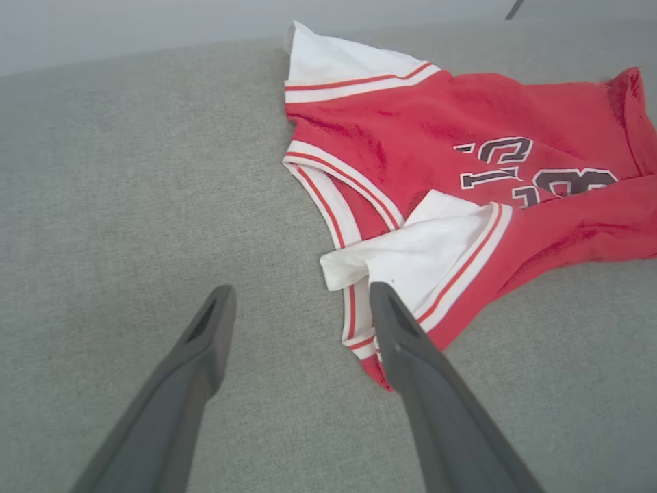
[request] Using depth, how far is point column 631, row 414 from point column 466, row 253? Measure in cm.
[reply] 19.4 cm
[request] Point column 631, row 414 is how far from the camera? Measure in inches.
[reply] 10.8 in
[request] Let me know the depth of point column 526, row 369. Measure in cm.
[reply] 26.5 cm
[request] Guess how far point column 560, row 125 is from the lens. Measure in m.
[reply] 0.329 m
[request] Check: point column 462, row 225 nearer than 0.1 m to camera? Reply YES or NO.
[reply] NO
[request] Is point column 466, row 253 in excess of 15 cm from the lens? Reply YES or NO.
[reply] YES
